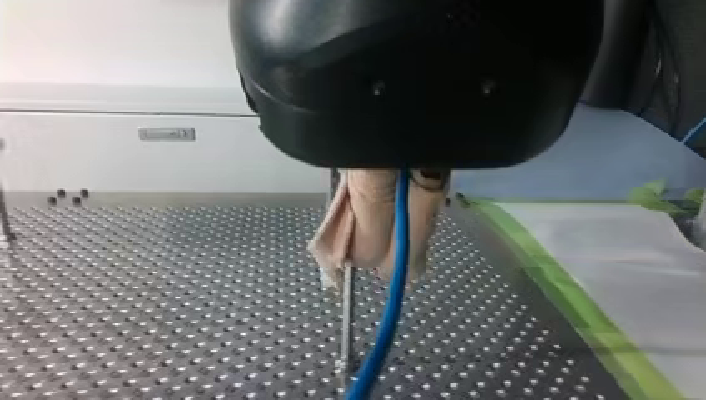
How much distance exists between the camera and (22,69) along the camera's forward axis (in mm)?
1242

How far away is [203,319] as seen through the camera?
1.397ft

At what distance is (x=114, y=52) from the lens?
4.163 ft

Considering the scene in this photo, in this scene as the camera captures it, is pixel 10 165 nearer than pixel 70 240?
No

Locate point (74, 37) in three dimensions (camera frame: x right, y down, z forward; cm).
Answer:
(-69.7, -43.6, 124.1)

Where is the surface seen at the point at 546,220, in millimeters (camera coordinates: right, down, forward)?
(256, 7, 689)

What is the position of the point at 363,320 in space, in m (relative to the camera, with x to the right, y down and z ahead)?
(0.004, 0.089, 0.428)

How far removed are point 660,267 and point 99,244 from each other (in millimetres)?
620

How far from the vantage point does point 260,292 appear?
0.466 meters

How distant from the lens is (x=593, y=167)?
90.0 centimetres

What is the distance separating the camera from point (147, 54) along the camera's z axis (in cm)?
128.3

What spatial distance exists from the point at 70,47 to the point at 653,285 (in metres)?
1.335

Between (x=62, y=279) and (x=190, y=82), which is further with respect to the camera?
(x=190, y=82)

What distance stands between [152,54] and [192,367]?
1131 mm

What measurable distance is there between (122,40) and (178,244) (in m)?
0.934

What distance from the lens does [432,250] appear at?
0.568 m

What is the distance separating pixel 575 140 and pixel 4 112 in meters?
1.158

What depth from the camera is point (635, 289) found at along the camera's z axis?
20.34 inches

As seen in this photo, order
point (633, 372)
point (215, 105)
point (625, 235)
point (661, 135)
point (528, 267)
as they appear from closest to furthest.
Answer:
point (633, 372) < point (528, 267) < point (625, 235) < point (661, 135) < point (215, 105)

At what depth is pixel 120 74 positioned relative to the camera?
4.224 feet

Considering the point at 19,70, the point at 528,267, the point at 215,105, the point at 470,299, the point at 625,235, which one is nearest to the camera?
the point at 470,299

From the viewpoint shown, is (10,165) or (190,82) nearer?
(10,165)

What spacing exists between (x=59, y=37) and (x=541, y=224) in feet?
3.966
